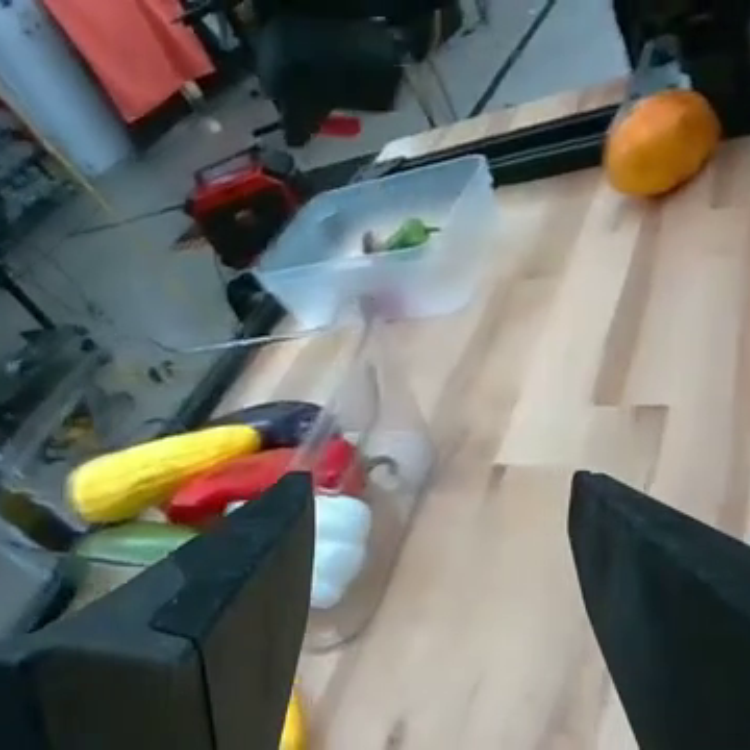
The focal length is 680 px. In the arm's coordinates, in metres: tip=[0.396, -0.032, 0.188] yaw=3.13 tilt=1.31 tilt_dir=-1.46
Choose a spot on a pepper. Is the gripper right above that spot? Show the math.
Pepper: at (244, 476)
Going straight down, the gripper lands: below the picture
Offset right in the picture ≈ -0.163 m
Offset up in the picture ≈ 0.208 m
Picture right, in the arm's axes = (cos(yaw), sin(yaw)) = (cos(3.13), sin(3.13)) = (-1.000, 0.012)
Picture up, in the arm's axes = (-sin(yaw), cos(yaw)) = (-0.012, -1.000)
Move = offset right × picture right + offset up × picture up = -0.163 × (-1.000, 0.012) + 0.208 × (-0.012, -1.000) = (0.161, -0.210) m
Goal = tip + move = (0.396, -0.032) + (0.161, -0.210) = (0.557, -0.242) m
Length of the move = √(0.161² + (-0.210)²) = 0.265 m
Lined up (within 0.02 m)? 0.265 ≥ 0.02, so no
